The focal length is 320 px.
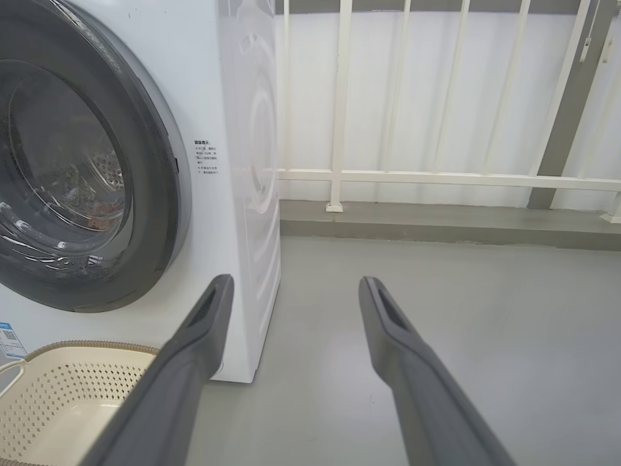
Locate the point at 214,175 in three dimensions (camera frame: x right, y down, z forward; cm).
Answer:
(-13.5, -8.1, 43.9)

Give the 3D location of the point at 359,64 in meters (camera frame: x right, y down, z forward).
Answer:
(0.180, -0.625, 1.182)

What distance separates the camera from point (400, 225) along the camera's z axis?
131.1 cm

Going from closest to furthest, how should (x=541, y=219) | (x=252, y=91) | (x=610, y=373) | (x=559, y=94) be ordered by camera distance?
(x=252, y=91), (x=610, y=373), (x=559, y=94), (x=541, y=219)

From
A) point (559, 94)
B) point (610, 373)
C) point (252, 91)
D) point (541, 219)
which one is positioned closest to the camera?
point (252, 91)

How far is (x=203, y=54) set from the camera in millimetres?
374

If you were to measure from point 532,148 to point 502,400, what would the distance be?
105.8 centimetres

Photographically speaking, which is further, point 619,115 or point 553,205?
point 553,205

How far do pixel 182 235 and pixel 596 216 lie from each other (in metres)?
1.64

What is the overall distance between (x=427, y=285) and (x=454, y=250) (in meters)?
0.31

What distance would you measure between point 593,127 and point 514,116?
32.4 centimetres

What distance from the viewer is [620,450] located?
21.32 inches

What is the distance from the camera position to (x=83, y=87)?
0.38 metres

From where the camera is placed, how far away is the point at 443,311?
2.931 feet

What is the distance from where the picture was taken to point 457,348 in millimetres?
763

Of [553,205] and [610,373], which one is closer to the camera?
[610,373]

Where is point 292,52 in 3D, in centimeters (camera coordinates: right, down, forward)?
(-6.6, -64.6, 112.1)

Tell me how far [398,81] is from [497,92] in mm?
375

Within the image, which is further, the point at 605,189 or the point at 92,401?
the point at 605,189

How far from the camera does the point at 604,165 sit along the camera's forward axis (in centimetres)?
129.8

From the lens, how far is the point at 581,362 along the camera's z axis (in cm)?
72.8

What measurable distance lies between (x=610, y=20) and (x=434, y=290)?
112.1cm

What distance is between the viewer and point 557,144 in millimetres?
1282
